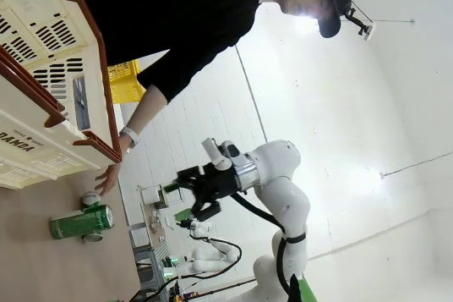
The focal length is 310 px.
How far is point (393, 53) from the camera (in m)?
3.750
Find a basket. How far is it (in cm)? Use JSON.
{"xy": [127, 90], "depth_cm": 137.1}
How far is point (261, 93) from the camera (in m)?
4.249
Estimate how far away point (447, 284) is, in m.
3.354
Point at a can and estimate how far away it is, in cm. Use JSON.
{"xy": [93, 219], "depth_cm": 58.0}
